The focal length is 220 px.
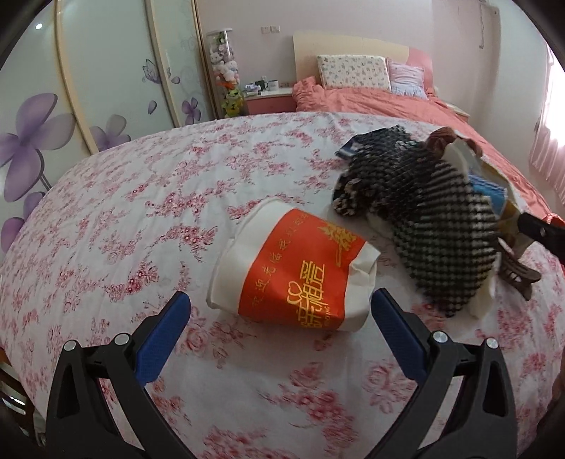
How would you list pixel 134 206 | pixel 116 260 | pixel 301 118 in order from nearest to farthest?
pixel 116 260 → pixel 134 206 → pixel 301 118

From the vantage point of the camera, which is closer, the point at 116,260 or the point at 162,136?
the point at 116,260

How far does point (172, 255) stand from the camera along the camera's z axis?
0.172m

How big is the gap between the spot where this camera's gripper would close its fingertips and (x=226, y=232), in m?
0.079

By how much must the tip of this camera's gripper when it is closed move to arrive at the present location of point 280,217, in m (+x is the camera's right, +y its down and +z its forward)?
(0.000, -0.043, 0.003)

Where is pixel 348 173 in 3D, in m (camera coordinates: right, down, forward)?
(0.055, -0.048, 0.170)

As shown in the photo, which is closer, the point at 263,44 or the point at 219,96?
the point at 263,44

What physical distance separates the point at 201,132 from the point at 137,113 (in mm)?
1004

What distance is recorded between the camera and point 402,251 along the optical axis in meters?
0.141

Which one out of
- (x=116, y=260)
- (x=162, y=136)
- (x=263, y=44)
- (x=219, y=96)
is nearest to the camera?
(x=116, y=260)

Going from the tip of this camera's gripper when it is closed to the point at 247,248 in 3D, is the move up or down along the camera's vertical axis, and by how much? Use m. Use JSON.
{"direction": "up", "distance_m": 0.025}

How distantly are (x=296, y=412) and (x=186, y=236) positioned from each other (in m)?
0.166

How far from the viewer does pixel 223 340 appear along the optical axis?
122 mm

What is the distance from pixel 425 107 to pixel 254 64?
5.307 ft

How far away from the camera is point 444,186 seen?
0.371ft

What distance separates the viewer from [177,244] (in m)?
0.180

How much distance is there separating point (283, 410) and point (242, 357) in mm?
41

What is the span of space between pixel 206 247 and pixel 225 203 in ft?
0.182

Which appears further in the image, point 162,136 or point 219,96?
point 219,96

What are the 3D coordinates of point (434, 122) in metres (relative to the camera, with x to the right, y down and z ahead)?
(1.055, -0.746, 1.084)

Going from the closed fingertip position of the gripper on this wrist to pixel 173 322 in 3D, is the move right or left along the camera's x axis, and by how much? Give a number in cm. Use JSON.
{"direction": "left", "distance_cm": 5.1}

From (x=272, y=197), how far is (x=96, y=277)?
7.99 inches

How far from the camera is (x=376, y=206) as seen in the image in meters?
0.158

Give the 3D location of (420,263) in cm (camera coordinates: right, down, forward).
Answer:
(9.6, 2.3, 12.8)

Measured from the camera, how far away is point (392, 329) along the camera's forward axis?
8.4 centimetres

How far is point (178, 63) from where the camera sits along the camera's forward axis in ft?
3.870

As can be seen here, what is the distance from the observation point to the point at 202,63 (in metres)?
1.561
